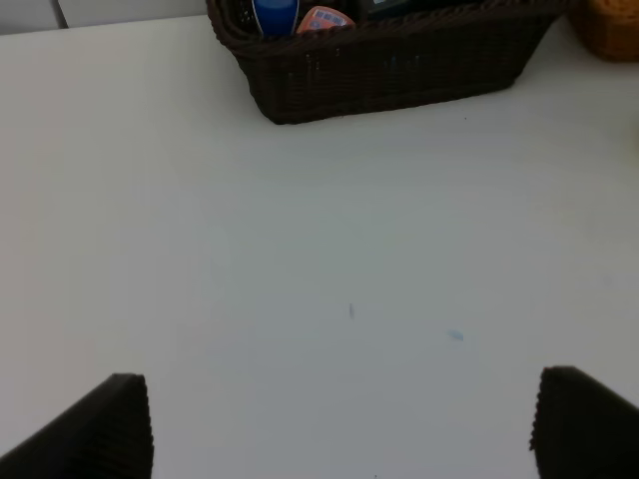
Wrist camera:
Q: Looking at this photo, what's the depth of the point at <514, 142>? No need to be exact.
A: 49 cm
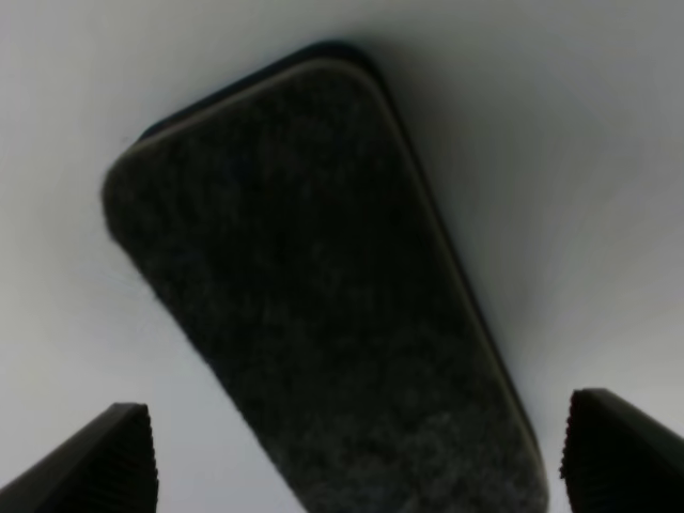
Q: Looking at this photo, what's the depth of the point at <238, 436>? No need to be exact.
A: 17 cm
